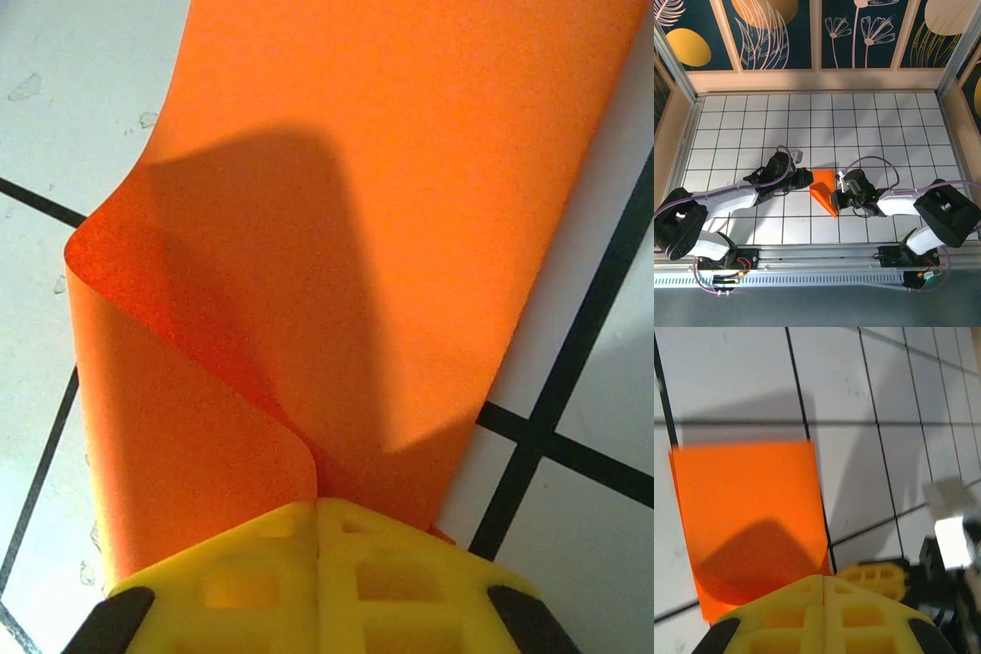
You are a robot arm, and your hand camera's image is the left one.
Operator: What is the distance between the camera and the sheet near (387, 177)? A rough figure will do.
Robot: 0.09 meters
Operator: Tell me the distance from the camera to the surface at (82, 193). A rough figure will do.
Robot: 0.14 meters
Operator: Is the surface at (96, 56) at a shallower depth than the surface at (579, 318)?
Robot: no
